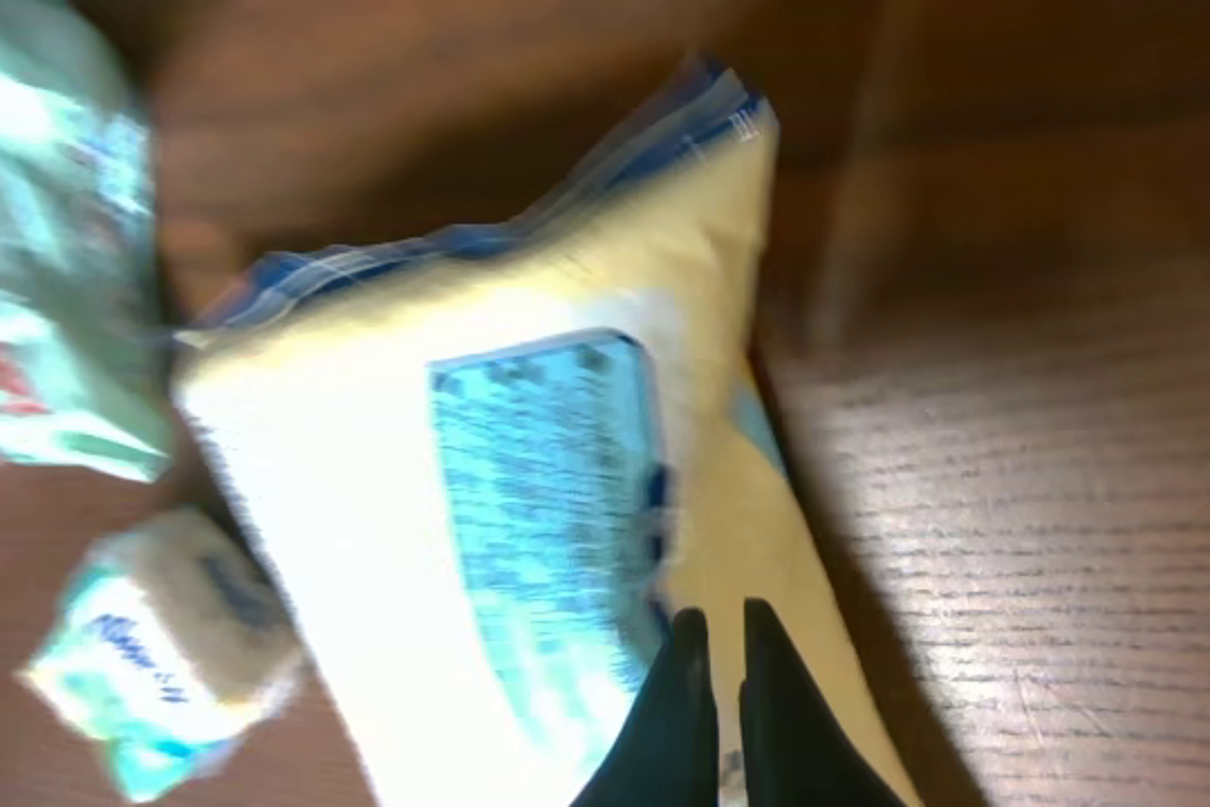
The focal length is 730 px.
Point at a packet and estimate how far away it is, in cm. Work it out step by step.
Location: (164, 664)
Edges: (85, 561), (238, 739)
Apparent size = sqrt((238 - 85)^2 + (739 - 561)^2) = 235 px
Real size ≈ 5.4 cm
Depth = focal length * real size / apparent size = 730 * 5.4 / 235 = 16.8 cm
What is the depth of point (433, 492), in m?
0.103
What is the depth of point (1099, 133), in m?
0.103
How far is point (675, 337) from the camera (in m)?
0.093
